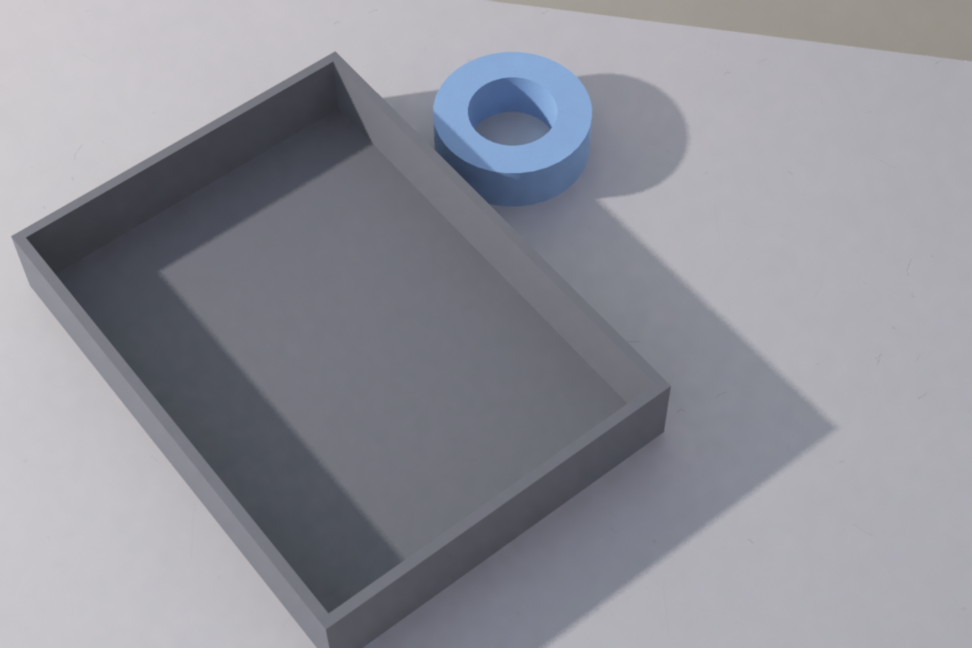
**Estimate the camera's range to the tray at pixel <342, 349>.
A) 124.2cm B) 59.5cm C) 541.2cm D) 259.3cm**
B

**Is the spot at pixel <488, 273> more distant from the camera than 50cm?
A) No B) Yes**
B

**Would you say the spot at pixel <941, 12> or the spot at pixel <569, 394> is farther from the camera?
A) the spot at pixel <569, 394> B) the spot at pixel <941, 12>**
B

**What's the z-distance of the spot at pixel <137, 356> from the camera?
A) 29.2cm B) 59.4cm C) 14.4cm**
B

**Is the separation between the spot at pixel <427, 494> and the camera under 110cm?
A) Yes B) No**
A

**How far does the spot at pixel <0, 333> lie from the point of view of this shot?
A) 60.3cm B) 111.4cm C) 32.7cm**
A

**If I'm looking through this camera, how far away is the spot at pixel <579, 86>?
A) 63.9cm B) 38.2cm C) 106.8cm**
A

